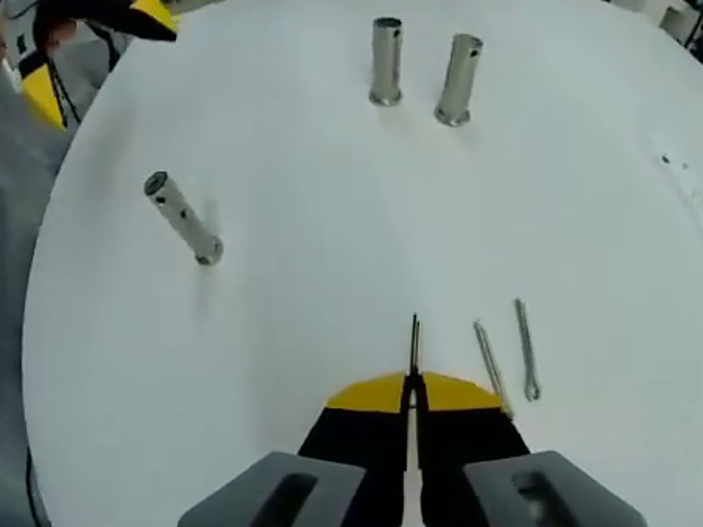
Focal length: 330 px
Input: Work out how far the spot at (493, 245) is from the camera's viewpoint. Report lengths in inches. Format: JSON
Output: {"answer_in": 6.7}
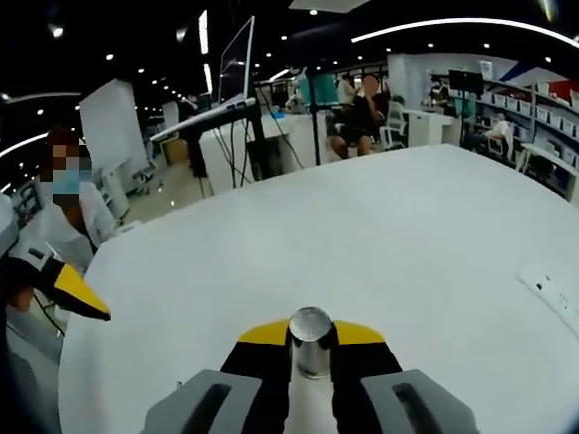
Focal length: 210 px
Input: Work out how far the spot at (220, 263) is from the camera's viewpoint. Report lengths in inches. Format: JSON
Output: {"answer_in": 9.2}
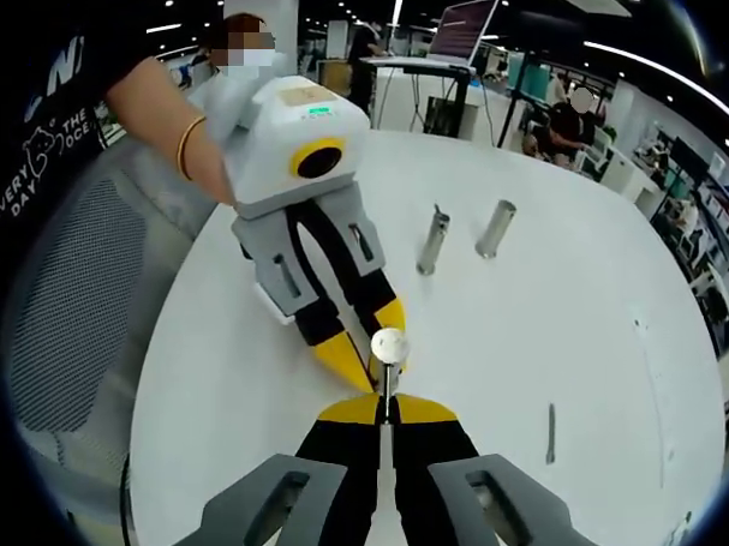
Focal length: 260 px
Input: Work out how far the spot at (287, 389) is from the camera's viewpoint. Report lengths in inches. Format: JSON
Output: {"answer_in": 6.4}
